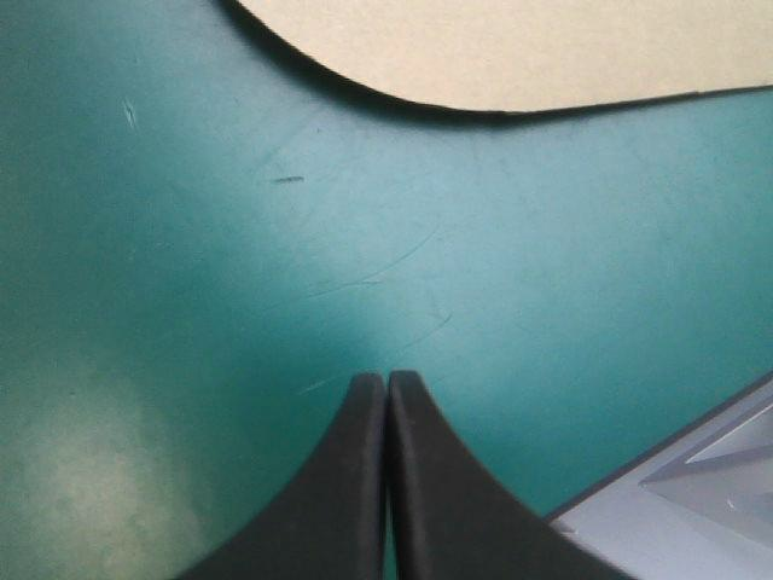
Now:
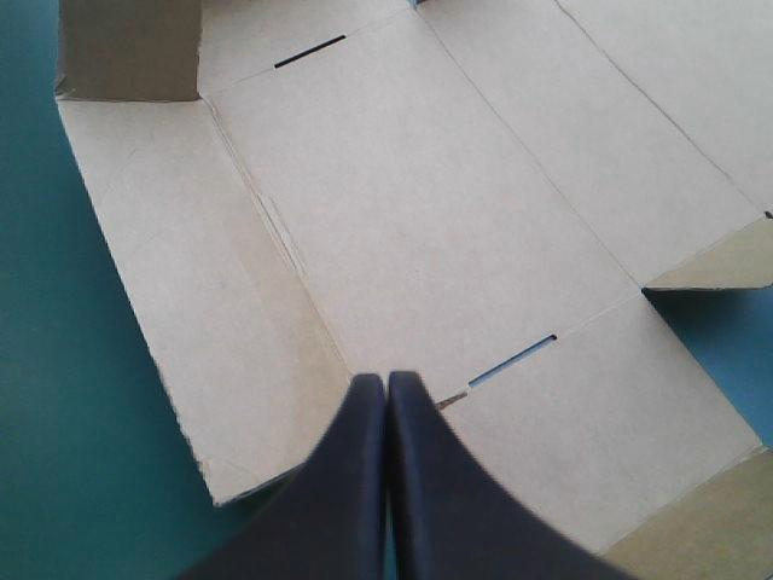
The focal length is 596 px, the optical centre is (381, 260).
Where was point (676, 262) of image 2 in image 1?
out of view
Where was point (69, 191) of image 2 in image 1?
out of view
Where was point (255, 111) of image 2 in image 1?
out of view
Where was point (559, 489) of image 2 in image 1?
[574, 283]
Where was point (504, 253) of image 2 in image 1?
out of view
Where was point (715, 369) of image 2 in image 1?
out of view
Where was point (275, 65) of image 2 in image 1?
out of view
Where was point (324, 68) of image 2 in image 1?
out of view
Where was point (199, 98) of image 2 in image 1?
out of view
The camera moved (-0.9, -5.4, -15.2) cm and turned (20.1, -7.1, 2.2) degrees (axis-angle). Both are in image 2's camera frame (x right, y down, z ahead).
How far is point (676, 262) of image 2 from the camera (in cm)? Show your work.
In image 1: out of view, so can't triangulate
Estimated depth ≈ 37.3 cm
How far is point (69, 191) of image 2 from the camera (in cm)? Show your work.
In image 1: out of view, so can't triangulate
Estimated depth ≈ 41.9 cm
